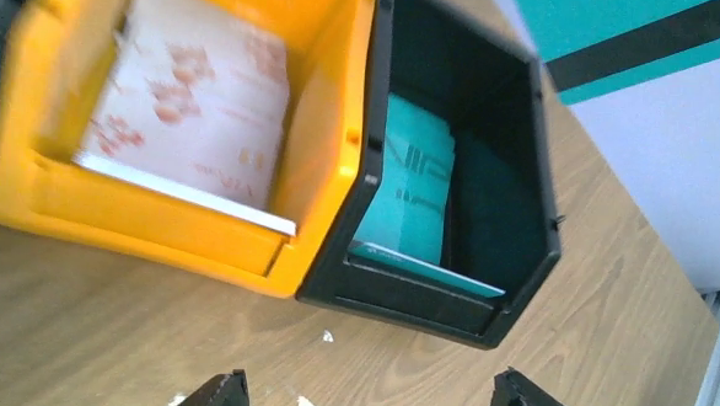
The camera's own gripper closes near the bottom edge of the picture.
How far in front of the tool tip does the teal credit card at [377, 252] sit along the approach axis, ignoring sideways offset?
Close to 12.1 centimetres.
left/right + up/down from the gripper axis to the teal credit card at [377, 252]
The alignment correction needed for the teal credit card at [377, 252] in the gripper's frame is 0.6 centimetres to the right and 3.1 centimetres down.
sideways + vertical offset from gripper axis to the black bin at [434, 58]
Slide 4.4 centimetres to the right and 3.9 centimetres up.
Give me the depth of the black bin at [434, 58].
It's 30.5 centimetres away.
